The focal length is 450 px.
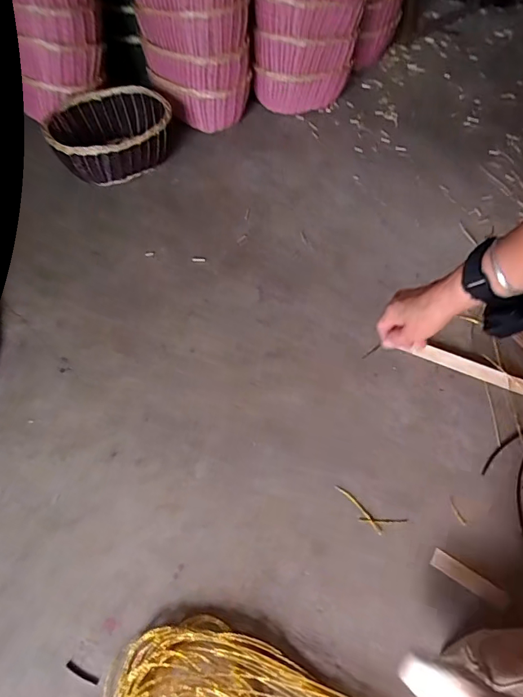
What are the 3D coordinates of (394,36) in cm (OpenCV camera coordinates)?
(68.4, -160.9, 230.1)

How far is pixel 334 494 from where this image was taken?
99.4 cm

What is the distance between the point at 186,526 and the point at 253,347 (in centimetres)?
48.3

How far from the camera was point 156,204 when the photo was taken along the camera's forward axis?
1546mm

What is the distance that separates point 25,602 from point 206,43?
1636mm

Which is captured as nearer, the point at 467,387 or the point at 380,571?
the point at 380,571

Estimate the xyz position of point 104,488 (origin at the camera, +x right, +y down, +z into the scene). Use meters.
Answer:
(-0.346, 0.309, 0.983)

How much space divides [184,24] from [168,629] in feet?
5.439

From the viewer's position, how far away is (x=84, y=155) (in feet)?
4.557

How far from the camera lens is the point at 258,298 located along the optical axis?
129.8cm

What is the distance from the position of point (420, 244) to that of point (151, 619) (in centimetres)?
131.6

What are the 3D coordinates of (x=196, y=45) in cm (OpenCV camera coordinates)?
(-21.3, -100.2, 147.4)

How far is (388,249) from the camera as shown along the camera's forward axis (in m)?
1.453

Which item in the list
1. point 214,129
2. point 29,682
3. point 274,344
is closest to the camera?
point 29,682

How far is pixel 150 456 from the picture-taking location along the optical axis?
1.032 metres

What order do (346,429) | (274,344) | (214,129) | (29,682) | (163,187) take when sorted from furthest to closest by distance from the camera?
(214,129), (163,187), (274,344), (346,429), (29,682)

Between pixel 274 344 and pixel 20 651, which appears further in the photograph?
pixel 274 344

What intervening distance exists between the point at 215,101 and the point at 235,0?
1.015 ft

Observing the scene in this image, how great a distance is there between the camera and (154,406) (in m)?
1.108

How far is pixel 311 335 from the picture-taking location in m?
1.252

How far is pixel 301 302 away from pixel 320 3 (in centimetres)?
126.3

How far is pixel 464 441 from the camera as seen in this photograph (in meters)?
1.085

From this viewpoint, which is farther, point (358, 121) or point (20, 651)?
point (358, 121)
